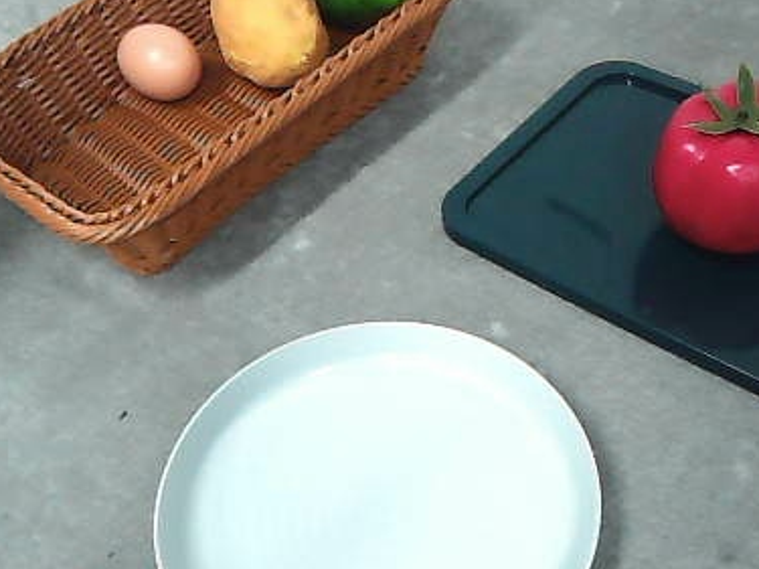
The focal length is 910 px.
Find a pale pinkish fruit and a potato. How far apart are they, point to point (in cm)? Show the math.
Pale pinkish fruit: pixel (160, 61), depth ≈ 55.2 cm
Potato: pixel (268, 17), depth ≈ 52.3 cm
Offset in the image plane ≈ 6.8 cm
Depth offset = 55.2 - 52.3 = 2.9 cm
Distance = √(offset in the image plane² + depth offset²) = √(6.8² + 2.9²) = 7.4 cm
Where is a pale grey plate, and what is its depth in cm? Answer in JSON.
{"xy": [260, 531], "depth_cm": 39.5}
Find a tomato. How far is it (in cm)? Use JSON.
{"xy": [749, 160], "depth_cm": 38.9}
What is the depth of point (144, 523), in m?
0.414
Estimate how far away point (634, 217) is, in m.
0.462
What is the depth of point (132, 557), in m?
0.404
